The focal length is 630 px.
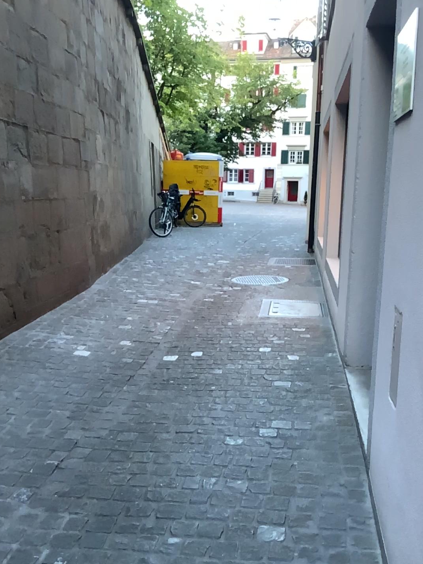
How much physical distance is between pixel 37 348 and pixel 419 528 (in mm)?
3435

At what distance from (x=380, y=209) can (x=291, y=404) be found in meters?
1.16

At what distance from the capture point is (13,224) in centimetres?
499

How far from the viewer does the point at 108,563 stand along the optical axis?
2077mm

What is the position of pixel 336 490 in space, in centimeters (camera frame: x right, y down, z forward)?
(50, 84, 251)

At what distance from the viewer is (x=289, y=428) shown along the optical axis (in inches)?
124

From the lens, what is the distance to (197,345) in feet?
15.2

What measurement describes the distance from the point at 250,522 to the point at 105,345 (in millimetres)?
2532

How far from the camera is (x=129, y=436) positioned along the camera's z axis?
3.08 metres

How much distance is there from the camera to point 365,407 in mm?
3105

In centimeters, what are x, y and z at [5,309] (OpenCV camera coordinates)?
(-156, 21, 477)

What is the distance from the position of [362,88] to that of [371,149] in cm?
42

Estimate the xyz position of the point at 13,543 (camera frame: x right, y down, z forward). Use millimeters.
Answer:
(-697, 923, 2206)

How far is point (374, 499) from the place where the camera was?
2.33m

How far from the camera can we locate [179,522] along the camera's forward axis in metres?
2.31

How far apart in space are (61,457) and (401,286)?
1.72 metres

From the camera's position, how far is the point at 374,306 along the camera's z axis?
325 centimetres
